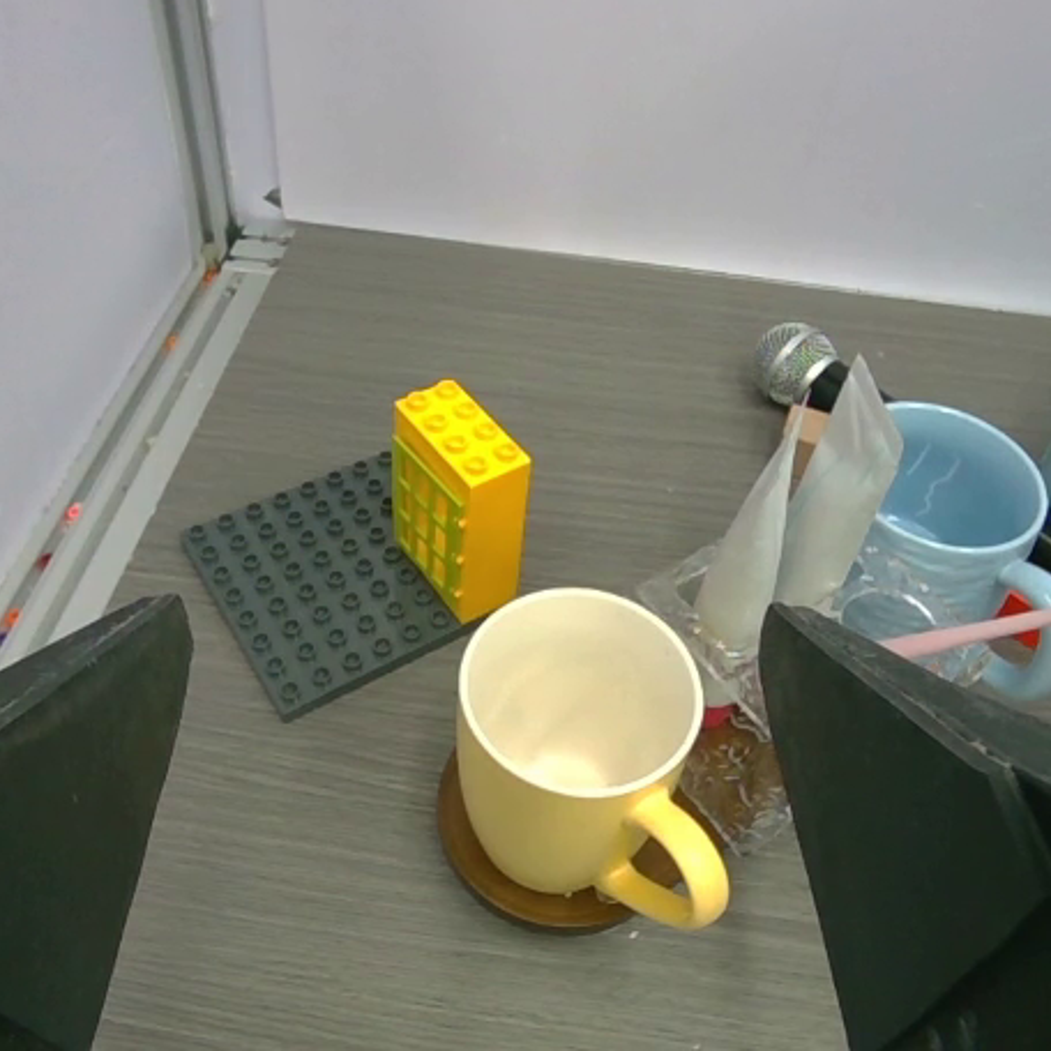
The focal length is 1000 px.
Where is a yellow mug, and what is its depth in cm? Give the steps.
Location: (584, 729)
Edge pixels: (556, 588), (600, 896)
Span in pixels = sqrt((600 - 556)^2 + (896 - 588)^2) = 311 px
Real span ≈ 11.4 cm
Distance = focal length * real span / span in pixels = 1000 * 11.4 / 311 = 36.7 cm
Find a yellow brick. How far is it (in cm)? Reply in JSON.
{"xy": [462, 487], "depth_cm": 42.7}
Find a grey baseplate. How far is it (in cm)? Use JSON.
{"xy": [319, 579], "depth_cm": 50.4}
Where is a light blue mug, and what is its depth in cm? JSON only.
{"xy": [953, 510], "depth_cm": 47.9}
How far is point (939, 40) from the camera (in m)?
0.62
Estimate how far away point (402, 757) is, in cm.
44.8
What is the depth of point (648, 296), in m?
0.71
